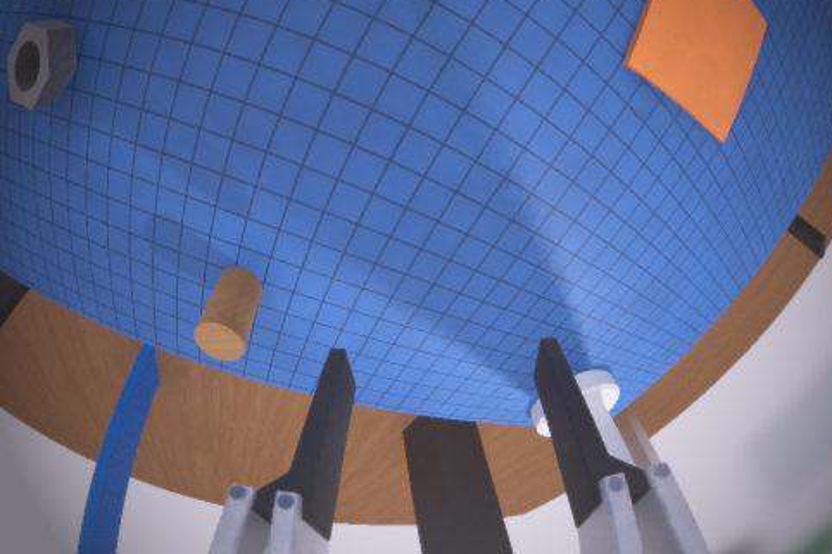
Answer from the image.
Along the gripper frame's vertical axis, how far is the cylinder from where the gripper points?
1.3 cm up.

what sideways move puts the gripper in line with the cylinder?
From here, 9.5 cm left.

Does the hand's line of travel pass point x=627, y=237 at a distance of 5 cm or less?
no

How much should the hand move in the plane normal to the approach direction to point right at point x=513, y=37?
I'd say 3.1 cm right and 12.1 cm up.

